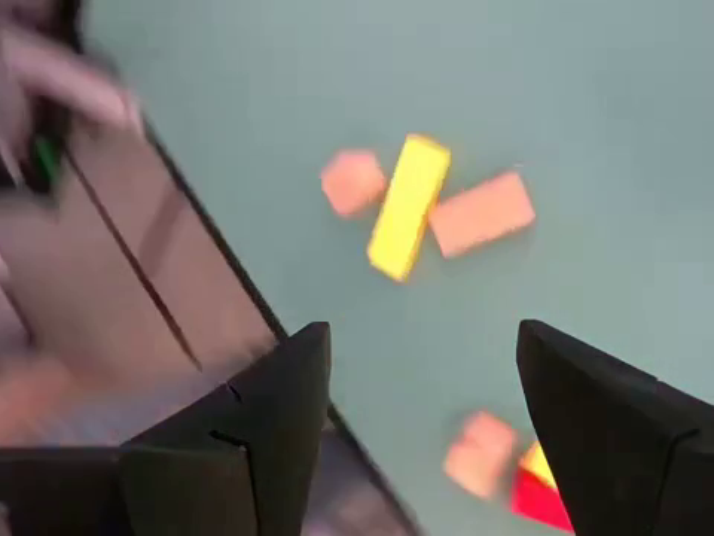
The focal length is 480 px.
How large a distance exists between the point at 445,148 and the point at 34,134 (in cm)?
60.6

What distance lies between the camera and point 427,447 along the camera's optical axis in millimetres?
372

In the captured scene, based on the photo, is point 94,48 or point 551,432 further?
point 94,48

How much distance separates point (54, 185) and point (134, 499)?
0.765 metres

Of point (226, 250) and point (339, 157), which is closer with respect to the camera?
point (339, 157)

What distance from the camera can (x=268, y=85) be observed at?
38.9 centimetres

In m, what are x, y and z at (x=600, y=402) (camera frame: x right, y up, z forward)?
(0.038, -0.021, 0.073)

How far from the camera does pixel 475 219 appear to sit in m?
0.290

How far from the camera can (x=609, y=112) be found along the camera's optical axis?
24.0cm

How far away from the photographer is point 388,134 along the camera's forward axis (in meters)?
0.327

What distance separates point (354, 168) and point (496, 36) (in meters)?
0.118

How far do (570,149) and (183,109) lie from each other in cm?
35.9

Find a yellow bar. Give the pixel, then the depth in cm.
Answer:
[409, 206], 31.3 cm

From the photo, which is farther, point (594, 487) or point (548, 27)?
point (548, 27)

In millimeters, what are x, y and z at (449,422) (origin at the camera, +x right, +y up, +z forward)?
(69, -114, 353)

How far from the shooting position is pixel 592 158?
25.0 centimetres

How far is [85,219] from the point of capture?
2.212 feet

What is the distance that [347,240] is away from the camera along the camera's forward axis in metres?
0.374
